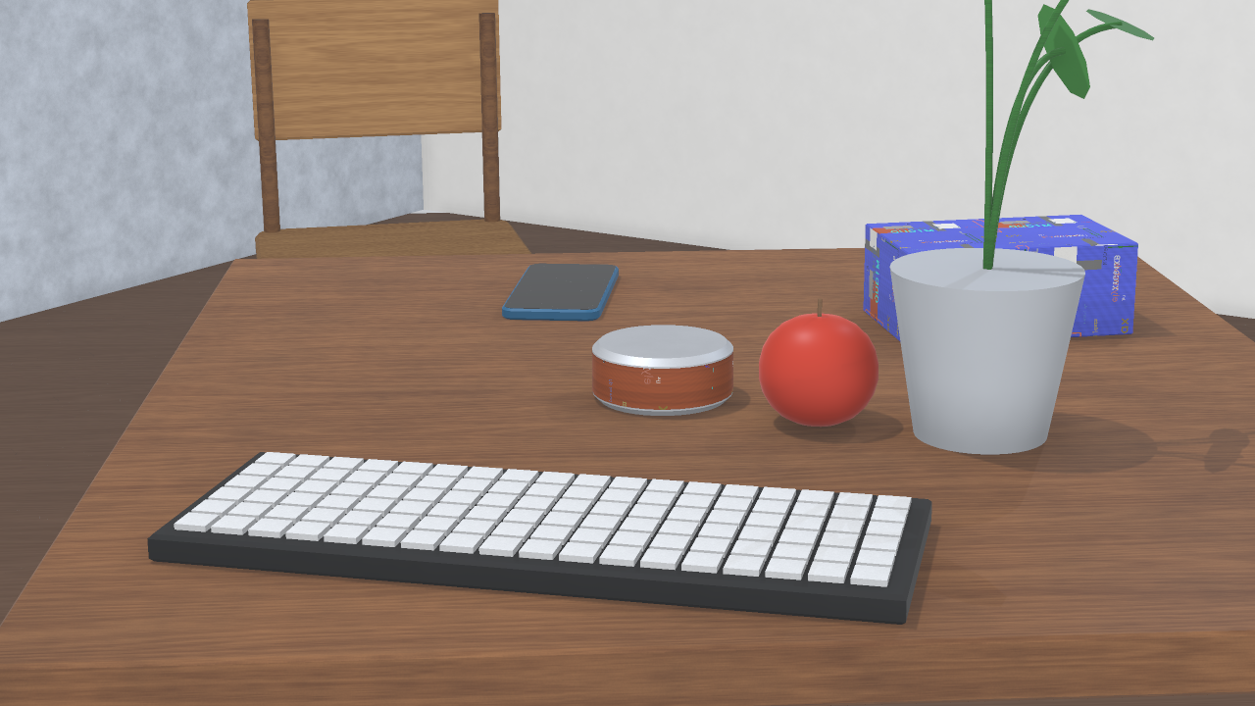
If you stretched a string from the can near (x=663, y=370) straight to the phone near (x=561, y=292), how long would it be in inches? Answer in JSON. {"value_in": 11.3}
Any idea how far point (x=21, y=144) is from the keyboard near (x=561, y=535) in inches? Answer in JSON. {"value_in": 157.2}
Between the can near (x=663, y=370) and the phone near (x=561, y=292), what's closest to the camera? Answer in JSON. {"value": "can"}
Quick one: point (x=920, y=451) nearer the lens than the keyboard near (x=561, y=535)? Answer in JSON. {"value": false}
Distance of point (x=21, y=144) from camera < 330 in? Answer in JSON. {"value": true}
